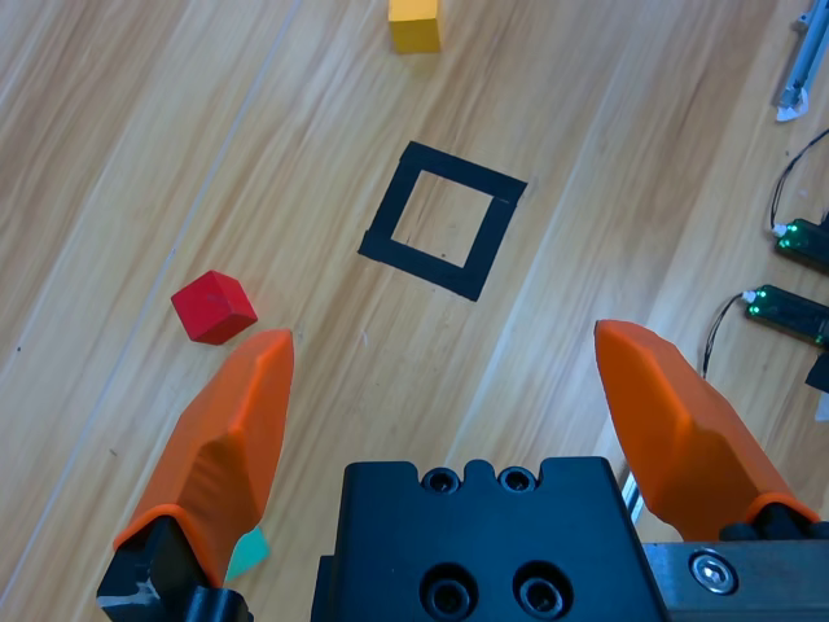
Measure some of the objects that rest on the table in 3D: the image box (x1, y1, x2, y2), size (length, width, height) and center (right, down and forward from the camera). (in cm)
red cube: [171, 271, 258, 345], [4.8, 4.4, 4.2], [-15.1, 0.0, 39.8] cm

